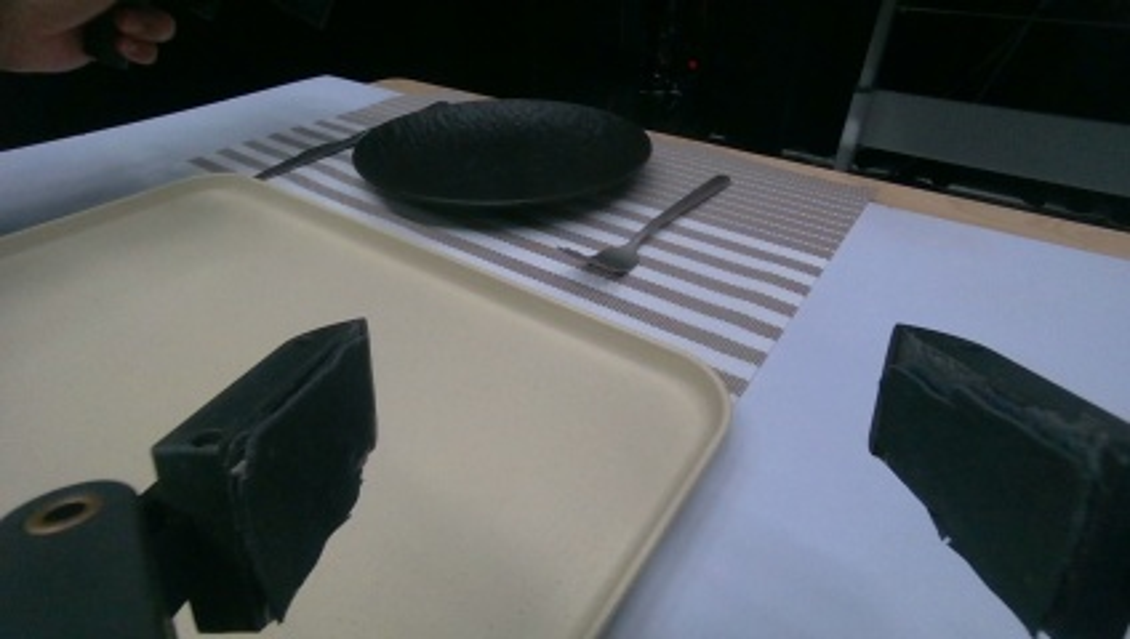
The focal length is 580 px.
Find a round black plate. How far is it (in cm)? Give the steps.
Location: (491, 153)
Endpoints: (355, 153), (648, 153)
Span in pixels = 648 - 355 = 293 px
Actual span ~ 20.1 cm
Distance = focal length * actual span / span in pixels = 580 * 20.1 / 293 = 39.8 cm
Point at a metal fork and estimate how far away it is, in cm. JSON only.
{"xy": [614, 259], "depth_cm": 32.3}
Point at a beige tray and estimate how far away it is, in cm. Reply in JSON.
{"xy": [555, 422], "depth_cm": 22.3}
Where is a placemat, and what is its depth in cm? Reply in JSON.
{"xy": [712, 294], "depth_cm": 29.8}
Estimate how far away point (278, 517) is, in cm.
6.5
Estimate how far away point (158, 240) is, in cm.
33.4
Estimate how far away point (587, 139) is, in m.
0.441
